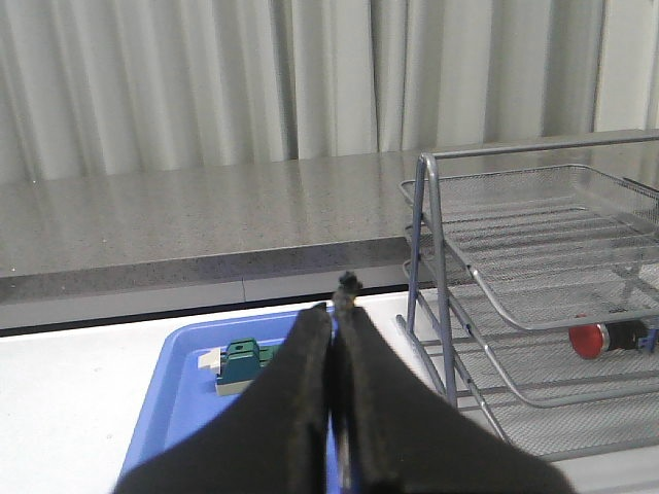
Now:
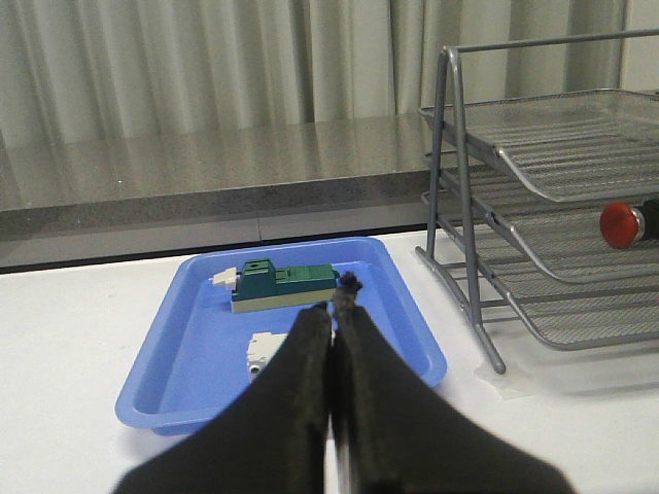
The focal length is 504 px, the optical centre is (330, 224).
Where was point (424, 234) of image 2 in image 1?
[405, 298]
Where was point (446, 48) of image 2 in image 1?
[424, 156]
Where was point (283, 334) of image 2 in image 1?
hidden
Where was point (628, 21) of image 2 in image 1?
[603, 62]
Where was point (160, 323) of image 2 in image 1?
[146, 416]
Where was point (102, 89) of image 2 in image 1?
[85, 125]
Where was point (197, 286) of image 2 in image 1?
[182, 362]
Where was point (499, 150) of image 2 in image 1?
[474, 270]
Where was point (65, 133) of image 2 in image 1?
[47, 169]
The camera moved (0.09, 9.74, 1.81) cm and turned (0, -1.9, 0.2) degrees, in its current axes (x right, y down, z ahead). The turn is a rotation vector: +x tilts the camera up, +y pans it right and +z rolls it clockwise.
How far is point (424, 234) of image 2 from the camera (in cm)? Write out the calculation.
Same point in image 1: (405, 298)
Lens distortion: small
Corrected for the turn = (405, 298) rotated by (0, 1.9, -0.2) degrees = (422, 298)
Shift in y = 298 − 234 = 64 px
Pixels from centre = 298 − 224 = 74 px
Depth = (focal length × move down − pixels from centre × move ahead) ÷ shift = (504 × 9.74 − 74 × 1.81) ÷ 64 = (4908.96 − 133.94) ÷ 64 = 4775.02 ÷ 64 = 74.6 cm
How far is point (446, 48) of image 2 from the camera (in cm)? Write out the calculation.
Same point in image 1: (424, 156)
Lens distortion: small
Corrected for the turn = (424, 156) rotated by (0, 1.9, -0.2) degrees = (441, 155)
Shift in y = 155 − 48 = 107 px
Pixels from centre = 155 − 224 = -69 px
Depth = (focal length × move down − pixels from centre × move ahead) ÷ shift = (504 × 9.74 − (-69) × 1.81) ÷ 107 = (4908.96 − (-124.89)) ÷ 107 = 5033.85 ÷ 107 = 47.0 cm
